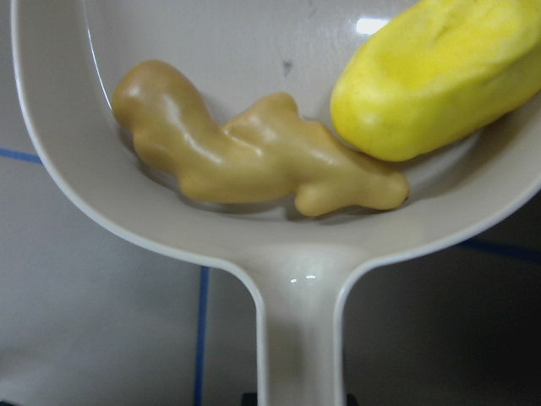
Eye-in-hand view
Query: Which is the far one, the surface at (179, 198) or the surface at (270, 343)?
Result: surface at (179, 198)
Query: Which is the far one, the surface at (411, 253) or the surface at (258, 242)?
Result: surface at (258, 242)
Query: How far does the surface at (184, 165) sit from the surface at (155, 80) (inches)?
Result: 1.5
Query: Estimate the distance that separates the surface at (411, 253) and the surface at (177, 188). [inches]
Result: 4.3
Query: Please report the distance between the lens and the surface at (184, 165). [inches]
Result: 6.7
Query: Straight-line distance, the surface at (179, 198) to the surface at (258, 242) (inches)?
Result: 1.9
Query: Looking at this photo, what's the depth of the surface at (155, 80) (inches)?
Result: 6.7
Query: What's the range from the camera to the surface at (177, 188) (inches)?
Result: 7.4
